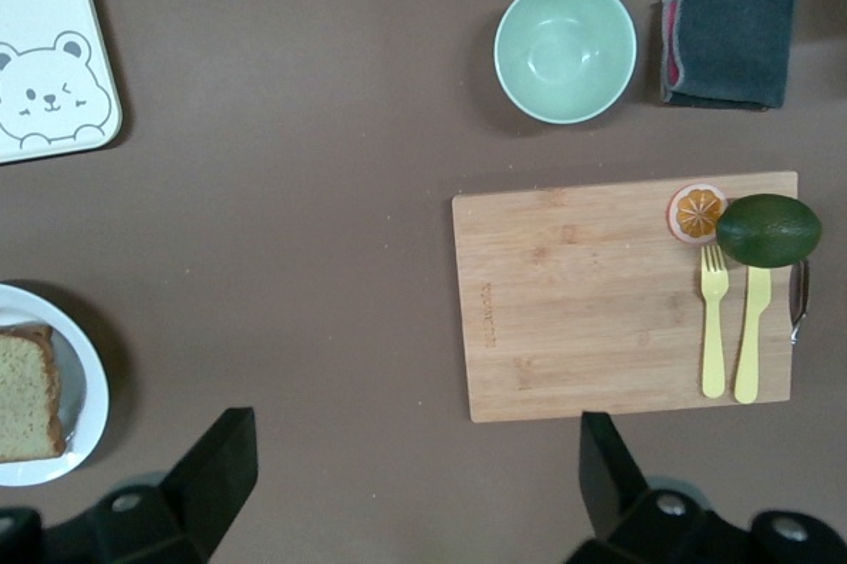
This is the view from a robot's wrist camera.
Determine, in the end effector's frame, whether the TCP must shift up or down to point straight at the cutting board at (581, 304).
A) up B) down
B
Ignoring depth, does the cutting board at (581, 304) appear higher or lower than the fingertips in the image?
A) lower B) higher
B
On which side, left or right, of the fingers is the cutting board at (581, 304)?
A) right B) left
A
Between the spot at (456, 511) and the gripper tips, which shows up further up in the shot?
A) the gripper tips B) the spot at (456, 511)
A
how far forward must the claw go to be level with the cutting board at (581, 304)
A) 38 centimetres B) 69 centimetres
A
